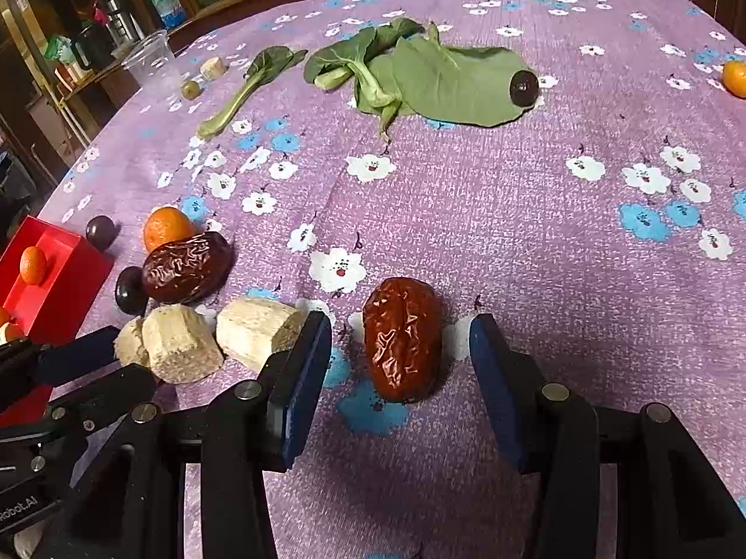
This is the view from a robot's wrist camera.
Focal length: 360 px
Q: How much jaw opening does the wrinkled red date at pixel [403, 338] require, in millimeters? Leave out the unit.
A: 26
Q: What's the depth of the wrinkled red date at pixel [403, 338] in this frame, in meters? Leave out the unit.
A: 0.113
